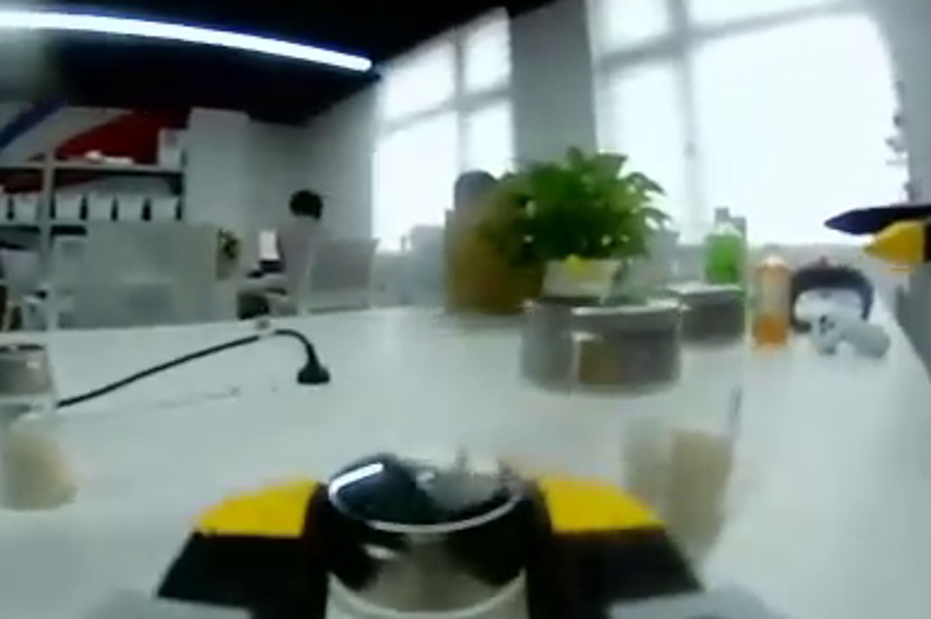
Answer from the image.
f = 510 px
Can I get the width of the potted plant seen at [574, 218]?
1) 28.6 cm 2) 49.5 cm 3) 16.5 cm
1
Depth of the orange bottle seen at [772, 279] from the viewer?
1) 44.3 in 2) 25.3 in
2
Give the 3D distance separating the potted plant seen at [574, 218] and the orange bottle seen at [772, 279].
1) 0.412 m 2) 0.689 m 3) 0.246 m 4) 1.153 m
1
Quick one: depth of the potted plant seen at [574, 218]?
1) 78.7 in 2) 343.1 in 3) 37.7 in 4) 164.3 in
3
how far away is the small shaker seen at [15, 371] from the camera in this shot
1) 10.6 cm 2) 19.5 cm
2
